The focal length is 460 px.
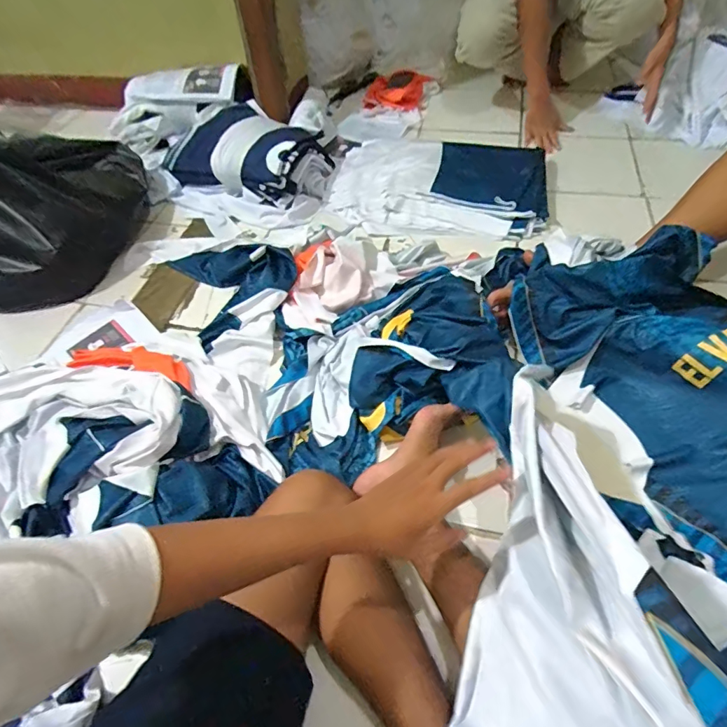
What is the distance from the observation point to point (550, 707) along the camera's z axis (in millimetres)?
406

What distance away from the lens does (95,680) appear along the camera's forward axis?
560mm

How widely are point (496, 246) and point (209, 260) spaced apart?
26.40 inches

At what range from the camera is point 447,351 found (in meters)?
0.703

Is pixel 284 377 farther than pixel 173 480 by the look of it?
Yes

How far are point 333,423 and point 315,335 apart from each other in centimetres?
19.0

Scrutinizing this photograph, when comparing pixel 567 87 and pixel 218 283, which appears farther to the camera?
pixel 567 87

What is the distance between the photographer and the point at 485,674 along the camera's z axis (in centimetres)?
46.7

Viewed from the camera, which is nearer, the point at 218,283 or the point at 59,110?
the point at 218,283

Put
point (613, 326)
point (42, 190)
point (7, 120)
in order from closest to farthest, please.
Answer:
point (613, 326) → point (42, 190) → point (7, 120)

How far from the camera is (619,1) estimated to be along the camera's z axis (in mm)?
1228

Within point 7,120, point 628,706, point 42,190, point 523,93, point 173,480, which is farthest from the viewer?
point 7,120

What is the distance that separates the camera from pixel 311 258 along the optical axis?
95.8cm

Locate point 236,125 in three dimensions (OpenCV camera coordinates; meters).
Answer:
(-0.336, -0.630, 1.204)

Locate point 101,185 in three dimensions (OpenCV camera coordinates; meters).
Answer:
(-0.646, -0.439, 1.126)

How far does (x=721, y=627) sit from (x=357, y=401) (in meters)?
0.534

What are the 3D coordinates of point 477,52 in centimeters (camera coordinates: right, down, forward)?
(32.7, -89.3, 130.9)

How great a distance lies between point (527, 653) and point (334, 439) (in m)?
0.389

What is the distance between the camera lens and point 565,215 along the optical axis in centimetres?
112.3

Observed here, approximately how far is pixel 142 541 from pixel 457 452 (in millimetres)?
304

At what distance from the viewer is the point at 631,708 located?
0.354m

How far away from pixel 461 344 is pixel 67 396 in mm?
639

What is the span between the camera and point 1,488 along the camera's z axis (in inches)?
26.54
